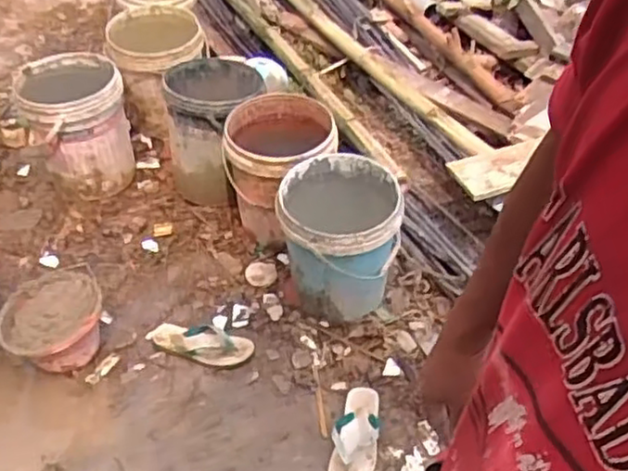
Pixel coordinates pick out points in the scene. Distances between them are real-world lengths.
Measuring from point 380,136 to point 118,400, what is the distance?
1277 millimetres

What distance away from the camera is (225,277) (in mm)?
1984

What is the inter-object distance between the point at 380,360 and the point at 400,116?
1117mm

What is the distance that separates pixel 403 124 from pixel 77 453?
1.578 meters

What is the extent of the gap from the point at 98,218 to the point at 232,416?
807 mm

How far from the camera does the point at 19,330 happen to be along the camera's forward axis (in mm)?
1632

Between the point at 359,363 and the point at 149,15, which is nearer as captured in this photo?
the point at 359,363

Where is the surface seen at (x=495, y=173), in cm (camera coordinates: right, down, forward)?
(49.4, -16.8, 188.4)

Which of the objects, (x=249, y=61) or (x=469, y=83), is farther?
(x=469, y=83)

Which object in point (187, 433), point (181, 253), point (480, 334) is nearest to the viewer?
point (480, 334)

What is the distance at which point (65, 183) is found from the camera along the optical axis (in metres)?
2.166

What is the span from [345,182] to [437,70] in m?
1.169

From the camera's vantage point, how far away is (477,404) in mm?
404

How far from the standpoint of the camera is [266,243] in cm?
204.1

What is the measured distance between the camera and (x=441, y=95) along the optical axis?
253.2 cm

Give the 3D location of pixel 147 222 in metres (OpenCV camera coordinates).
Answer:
(-0.499, -0.040, 2.121)

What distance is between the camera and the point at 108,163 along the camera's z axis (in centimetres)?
213.0

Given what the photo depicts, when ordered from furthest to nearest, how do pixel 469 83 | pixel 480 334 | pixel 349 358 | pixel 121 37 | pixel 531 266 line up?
pixel 469 83
pixel 121 37
pixel 349 358
pixel 480 334
pixel 531 266

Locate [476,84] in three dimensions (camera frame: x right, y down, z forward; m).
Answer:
(0.630, -0.585, 2.692)

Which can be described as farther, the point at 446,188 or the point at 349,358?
the point at 446,188

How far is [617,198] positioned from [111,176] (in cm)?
205.4

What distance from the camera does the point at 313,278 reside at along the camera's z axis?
174.8 cm

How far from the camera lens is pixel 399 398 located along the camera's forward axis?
1.692 metres
